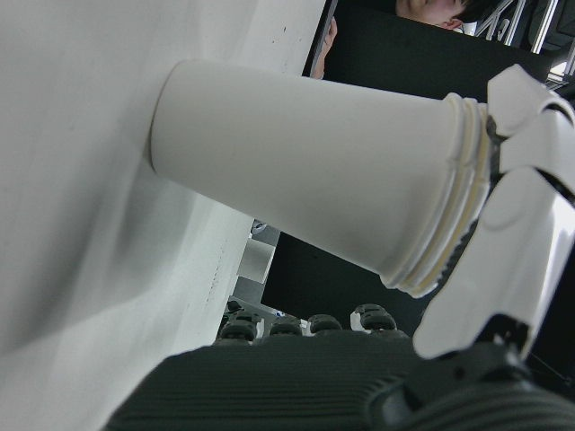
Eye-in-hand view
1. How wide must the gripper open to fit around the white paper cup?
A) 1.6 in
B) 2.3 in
B
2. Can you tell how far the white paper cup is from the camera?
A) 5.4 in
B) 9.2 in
A
